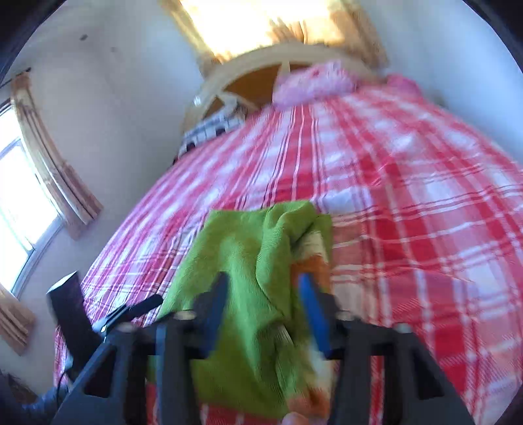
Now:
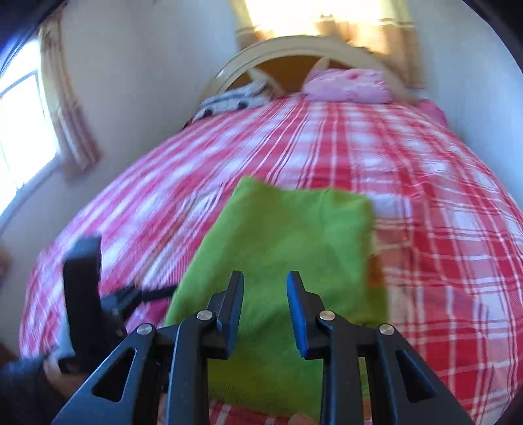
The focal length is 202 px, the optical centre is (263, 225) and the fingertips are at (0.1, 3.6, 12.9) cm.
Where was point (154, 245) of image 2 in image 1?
[152, 284]
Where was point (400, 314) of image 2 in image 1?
[361, 311]
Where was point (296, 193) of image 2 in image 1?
[253, 215]
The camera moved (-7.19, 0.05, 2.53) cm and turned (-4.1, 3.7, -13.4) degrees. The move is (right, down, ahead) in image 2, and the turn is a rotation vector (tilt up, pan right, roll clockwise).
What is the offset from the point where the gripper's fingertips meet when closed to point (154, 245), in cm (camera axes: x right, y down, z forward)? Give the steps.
In image 1: (152, 284)
Lens distortion: too large to triangulate
Estimated depth: about 31.8 cm
Right of the camera: about -19.1 cm
Down from the camera: about 3.5 cm
Offset = (right, down, depth) - fingertips = (-19.1, 3.5, 31.8) - (0.1, 3.6, 12.9) = (-19.2, -0.1, 18.9) cm
Between the fingers? no
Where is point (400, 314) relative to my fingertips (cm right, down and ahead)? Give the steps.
In image 1: (361, 311)
Lens distortion: too large to triangulate
Estimated depth: about 14.7 cm
Right of the camera: about 13.3 cm
Down from the camera: about 8.6 cm
Offset = (right, down, depth) - fingertips = (13.3, 8.6, 14.7) - (0.1, 3.6, 12.9) = (13.2, 5.0, 1.8) cm
Between the fingers? no
